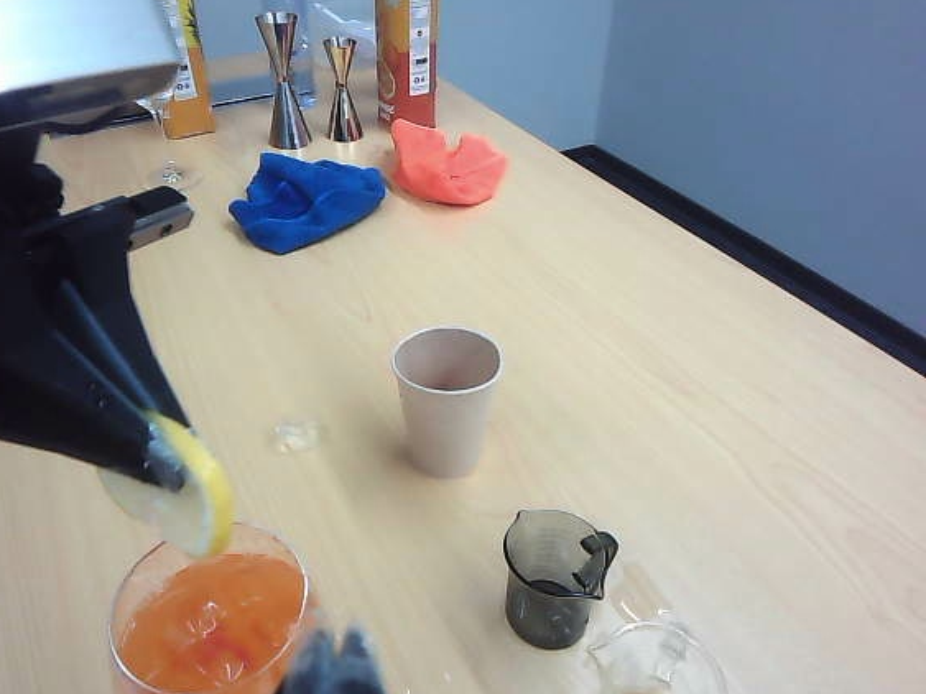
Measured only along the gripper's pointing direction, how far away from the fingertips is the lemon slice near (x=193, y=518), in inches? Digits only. 4.1
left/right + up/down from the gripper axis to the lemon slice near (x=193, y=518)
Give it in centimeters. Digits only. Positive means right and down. [-5.9, 8.1]
